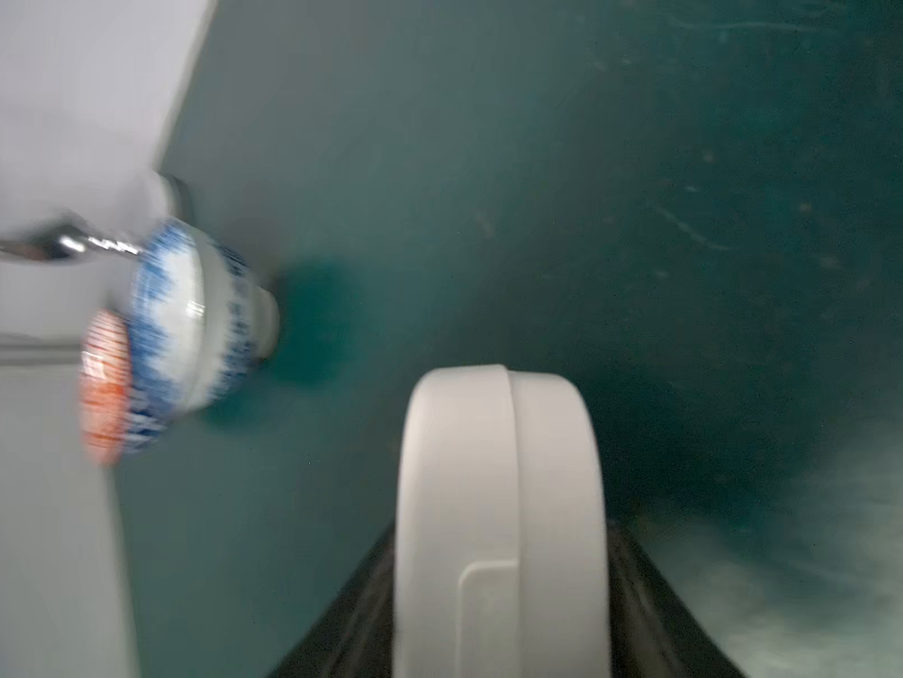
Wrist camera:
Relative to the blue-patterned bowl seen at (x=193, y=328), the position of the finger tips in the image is lower.
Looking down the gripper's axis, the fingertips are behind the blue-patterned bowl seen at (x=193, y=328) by 13 centimeters.
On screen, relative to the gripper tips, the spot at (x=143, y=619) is lower.
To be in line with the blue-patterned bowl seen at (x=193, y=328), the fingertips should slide 18 centimeters left.
